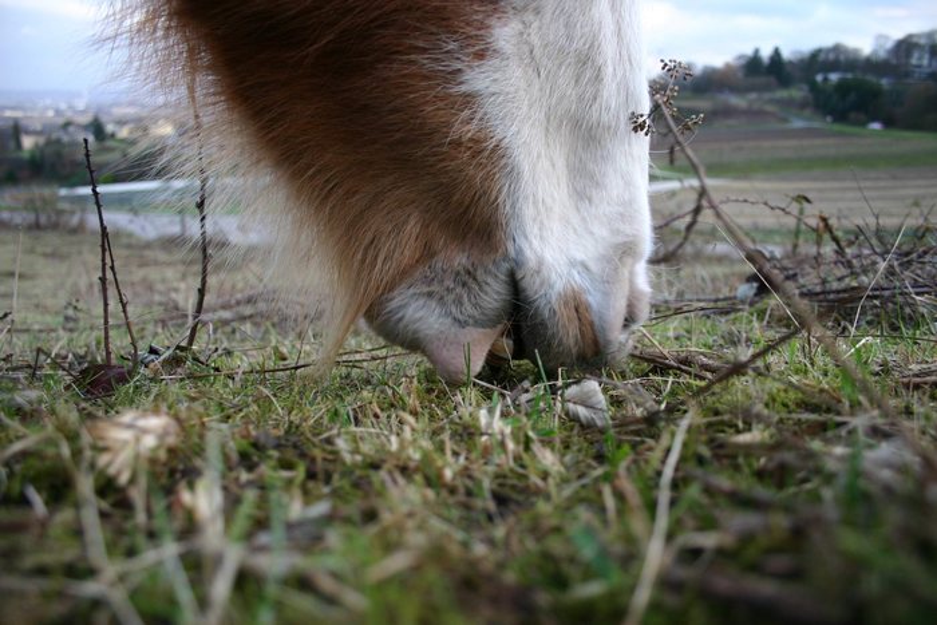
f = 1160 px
**Question:** Of the surface at <909, 515> and the thin stick seen at <775, 277>, which one is farther from the camera?
**Answer:** thin stick seen at <775, 277>

**Question:** How far into the scene is the surface at <410, 336>, counting from the camera? I need it in metres. Leave out the unit.
**Answer:** 1.234

**Question:** What distance separates the surface at <532, 97> from the camera? I need it in metres. Leave out the unit.
**Answer:** 1.205

**Question:** What's the distance from my viewpoint to the surface at <461, 83>? I need it in metres. Leave out the unit.
**Answer:** 1.196

